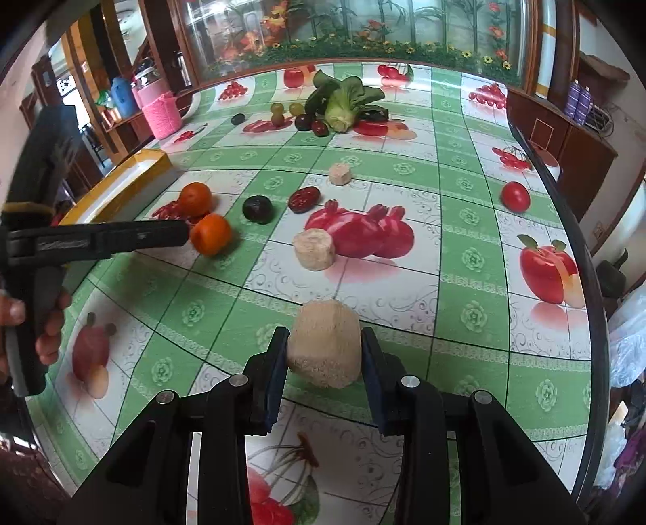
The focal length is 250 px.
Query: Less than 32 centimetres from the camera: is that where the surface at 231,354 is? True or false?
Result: True.
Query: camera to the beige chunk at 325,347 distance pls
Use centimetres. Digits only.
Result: 9.9
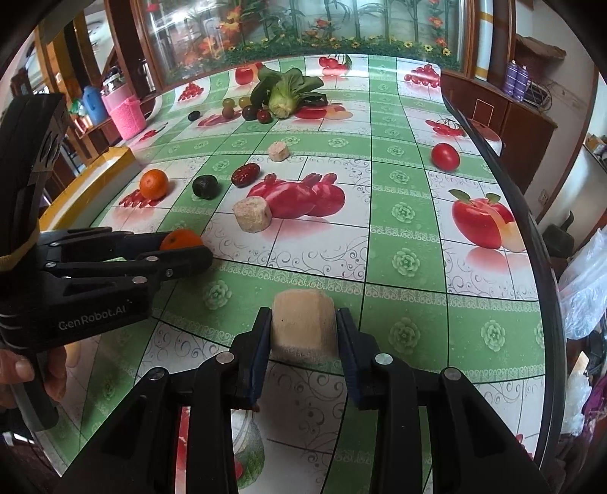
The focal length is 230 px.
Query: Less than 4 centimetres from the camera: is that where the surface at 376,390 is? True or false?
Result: False.
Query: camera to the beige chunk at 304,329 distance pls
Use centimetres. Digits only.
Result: 10.0
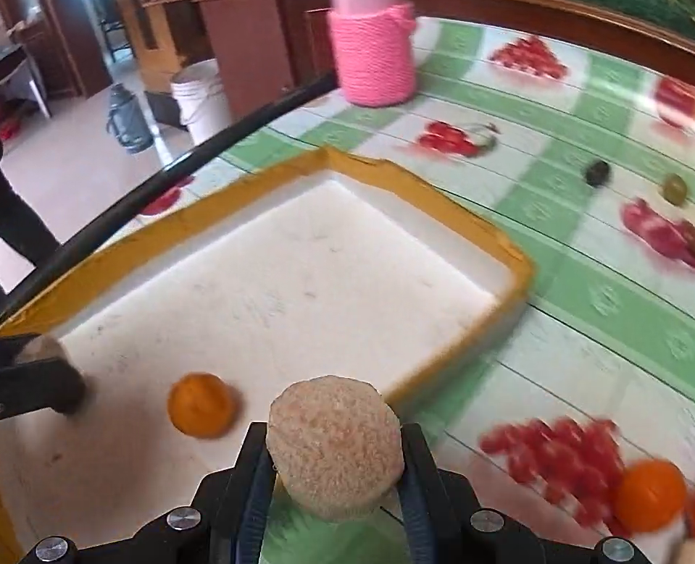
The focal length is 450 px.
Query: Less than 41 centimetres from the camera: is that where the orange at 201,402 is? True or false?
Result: True.
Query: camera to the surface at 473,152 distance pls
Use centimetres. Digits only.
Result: 35.1
